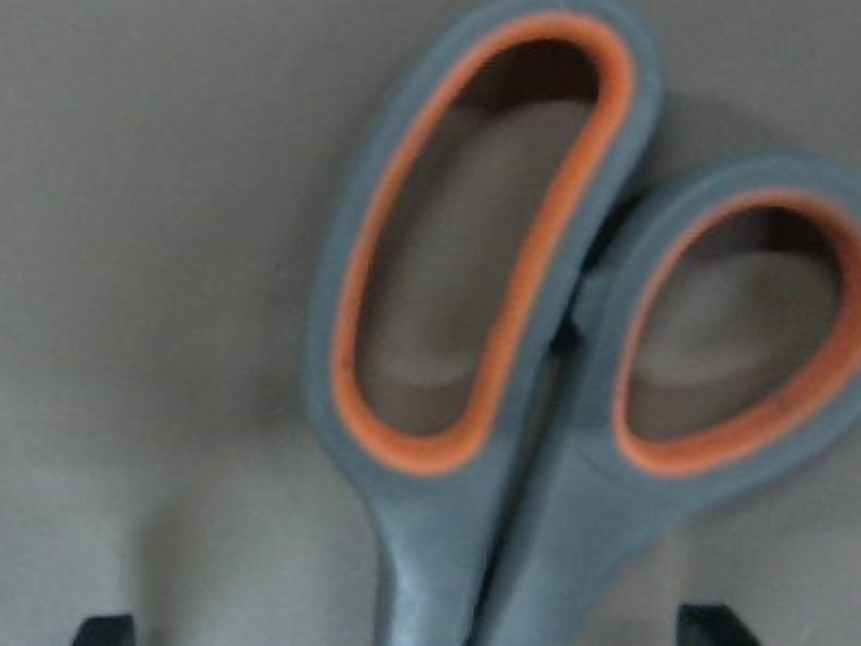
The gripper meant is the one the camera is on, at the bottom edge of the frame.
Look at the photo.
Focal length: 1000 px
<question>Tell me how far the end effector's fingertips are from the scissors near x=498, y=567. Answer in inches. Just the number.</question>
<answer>1.0</answer>
